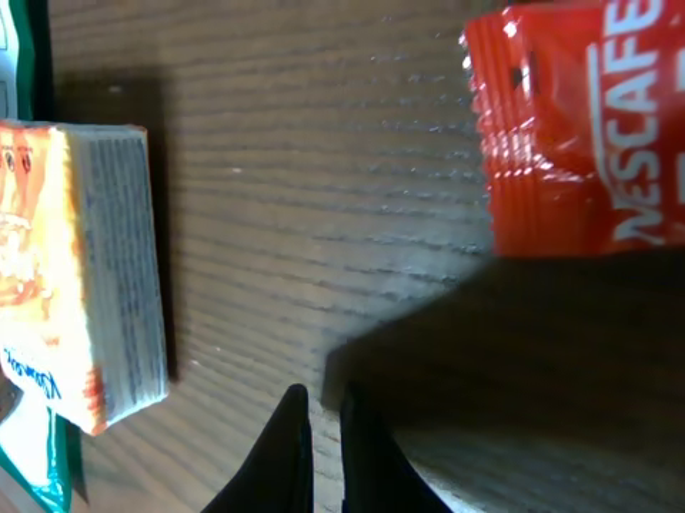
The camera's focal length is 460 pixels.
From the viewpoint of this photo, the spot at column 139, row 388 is 0.120 meters away.
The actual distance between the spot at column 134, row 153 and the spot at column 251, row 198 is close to 0.032 meters.
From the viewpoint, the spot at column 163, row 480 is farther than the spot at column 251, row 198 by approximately 0.044 meters.
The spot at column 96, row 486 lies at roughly 0.173 meters from the camera.
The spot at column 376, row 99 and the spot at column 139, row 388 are 0.095 meters apart.
